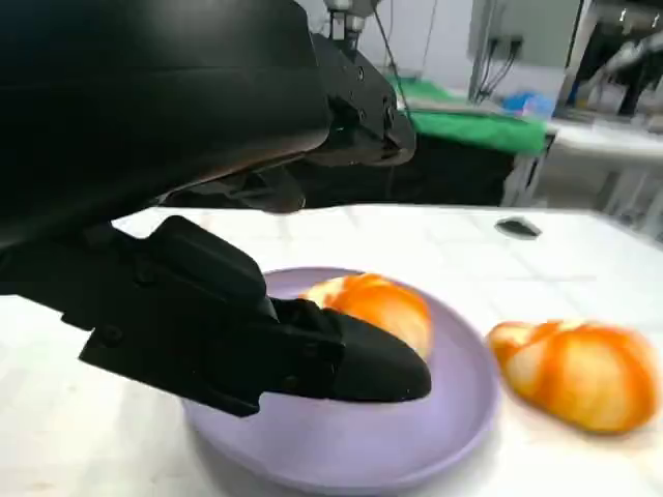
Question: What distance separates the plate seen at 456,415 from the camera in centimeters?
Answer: I'd estimate 24.2 centimeters.

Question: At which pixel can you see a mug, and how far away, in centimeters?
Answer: No mug in view, so I can't say.

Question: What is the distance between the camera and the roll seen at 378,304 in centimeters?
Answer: Roughly 26.7 centimeters from the viewpoint.

